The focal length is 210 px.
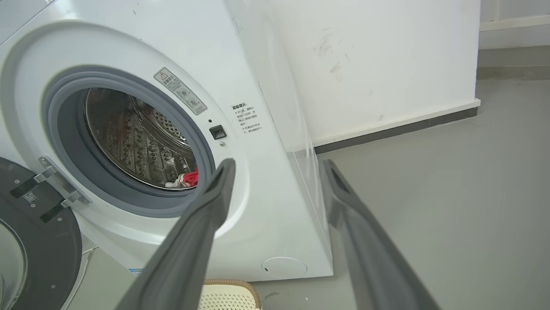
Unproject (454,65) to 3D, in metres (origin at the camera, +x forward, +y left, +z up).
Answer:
(0.750, -0.668, 0.322)

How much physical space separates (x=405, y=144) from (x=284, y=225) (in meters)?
0.699

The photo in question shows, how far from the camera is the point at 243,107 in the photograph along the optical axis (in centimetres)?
29.9

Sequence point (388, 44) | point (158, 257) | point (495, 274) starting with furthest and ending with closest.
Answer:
point (388, 44), point (495, 274), point (158, 257)

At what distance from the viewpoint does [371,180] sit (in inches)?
30.47

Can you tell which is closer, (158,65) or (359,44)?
(158,65)

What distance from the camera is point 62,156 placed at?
419mm

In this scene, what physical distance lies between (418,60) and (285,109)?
25.62 inches

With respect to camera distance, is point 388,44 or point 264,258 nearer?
point 264,258

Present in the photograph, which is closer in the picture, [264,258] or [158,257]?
[158,257]

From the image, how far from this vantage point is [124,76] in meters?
0.311

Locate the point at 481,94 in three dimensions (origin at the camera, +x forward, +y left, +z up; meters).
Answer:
(0.930, -0.961, 0.265)

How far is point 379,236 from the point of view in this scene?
6.7 centimetres

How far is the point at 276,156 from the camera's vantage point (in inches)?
13.36

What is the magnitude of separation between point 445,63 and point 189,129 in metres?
0.918

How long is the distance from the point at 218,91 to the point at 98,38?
18.3 cm

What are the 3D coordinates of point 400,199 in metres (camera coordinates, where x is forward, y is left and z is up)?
(0.665, -0.406, -0.151)

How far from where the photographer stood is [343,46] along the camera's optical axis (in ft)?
2.512

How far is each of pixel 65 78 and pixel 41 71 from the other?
50 mm

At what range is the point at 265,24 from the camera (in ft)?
1.512

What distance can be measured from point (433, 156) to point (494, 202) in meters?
0.239

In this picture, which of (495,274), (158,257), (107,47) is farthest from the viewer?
(495,274)

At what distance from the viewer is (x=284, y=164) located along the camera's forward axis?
347mm
